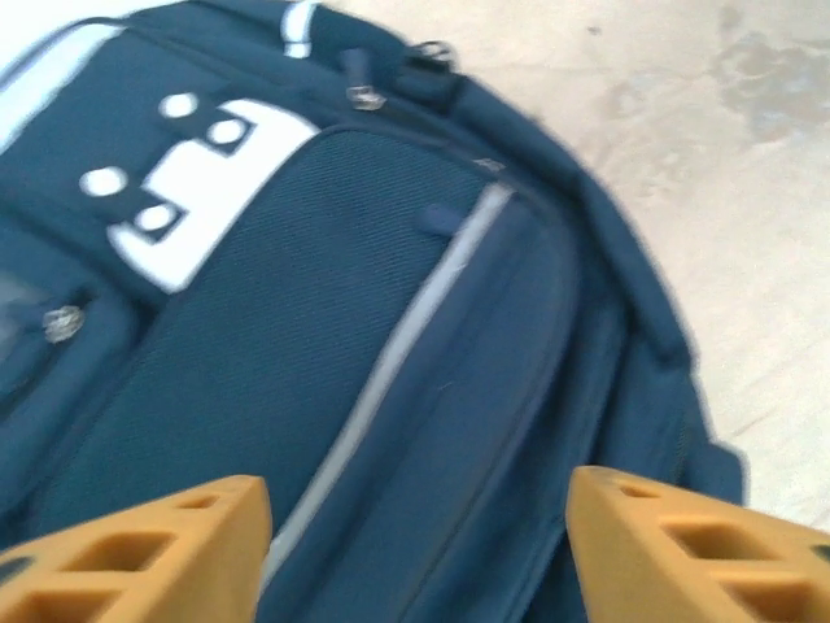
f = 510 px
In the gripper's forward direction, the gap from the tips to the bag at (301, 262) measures 14.2 centimetres.
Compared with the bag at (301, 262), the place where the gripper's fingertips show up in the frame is lower.
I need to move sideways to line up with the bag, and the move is 5.0 centimetres to the left.
